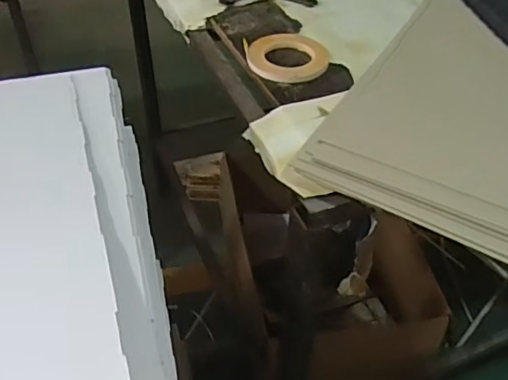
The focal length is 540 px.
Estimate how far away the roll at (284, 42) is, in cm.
82.5
